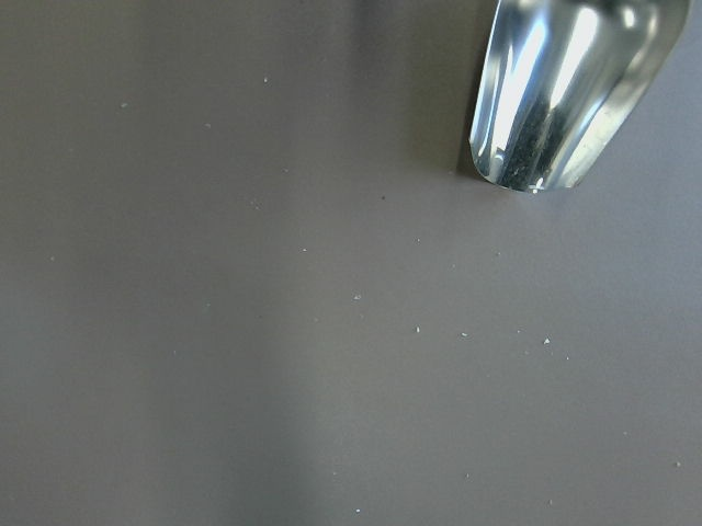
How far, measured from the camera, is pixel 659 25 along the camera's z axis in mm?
264

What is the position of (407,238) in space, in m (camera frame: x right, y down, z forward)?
(0.033, -0.014, 0.307)

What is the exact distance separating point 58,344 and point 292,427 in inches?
5.92

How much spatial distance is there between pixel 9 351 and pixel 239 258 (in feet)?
0.494

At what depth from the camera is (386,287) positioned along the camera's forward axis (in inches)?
12.18

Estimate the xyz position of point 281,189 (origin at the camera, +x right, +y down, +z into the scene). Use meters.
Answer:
(-0.042, -0.043, 0.302)

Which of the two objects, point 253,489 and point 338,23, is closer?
point 338,23

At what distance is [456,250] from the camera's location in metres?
0.309

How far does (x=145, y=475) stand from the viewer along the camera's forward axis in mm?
315

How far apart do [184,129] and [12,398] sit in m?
0.195

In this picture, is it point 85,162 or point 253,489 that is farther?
point 253,489

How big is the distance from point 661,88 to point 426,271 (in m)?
0.179

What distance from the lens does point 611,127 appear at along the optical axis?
0.277 meters

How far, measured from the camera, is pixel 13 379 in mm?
307

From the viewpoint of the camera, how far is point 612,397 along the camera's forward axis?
12.60 inches

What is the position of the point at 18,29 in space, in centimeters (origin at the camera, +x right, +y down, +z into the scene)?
(-19.2, -13.4, 28.9)

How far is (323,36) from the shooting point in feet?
0.967

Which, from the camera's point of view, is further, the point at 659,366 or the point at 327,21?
the point at 659,366

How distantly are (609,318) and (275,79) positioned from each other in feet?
0.819

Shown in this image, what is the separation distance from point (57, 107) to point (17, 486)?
233 millimetres

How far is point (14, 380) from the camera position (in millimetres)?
308
